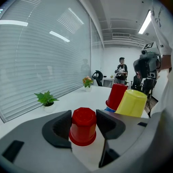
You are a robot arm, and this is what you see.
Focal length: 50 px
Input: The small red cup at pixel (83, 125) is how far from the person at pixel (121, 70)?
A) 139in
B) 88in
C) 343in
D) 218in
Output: B
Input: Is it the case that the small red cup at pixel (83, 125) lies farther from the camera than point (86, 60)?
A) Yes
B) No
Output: B
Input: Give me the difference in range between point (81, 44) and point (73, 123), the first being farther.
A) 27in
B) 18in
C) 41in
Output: B
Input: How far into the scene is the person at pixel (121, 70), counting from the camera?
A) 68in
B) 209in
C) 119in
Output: A
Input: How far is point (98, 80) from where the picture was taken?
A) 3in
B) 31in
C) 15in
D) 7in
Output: B
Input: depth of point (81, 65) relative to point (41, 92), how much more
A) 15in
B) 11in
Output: A
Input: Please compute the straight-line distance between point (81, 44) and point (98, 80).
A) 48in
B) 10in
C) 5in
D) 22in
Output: D
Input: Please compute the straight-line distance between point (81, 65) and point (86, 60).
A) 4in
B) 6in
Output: B
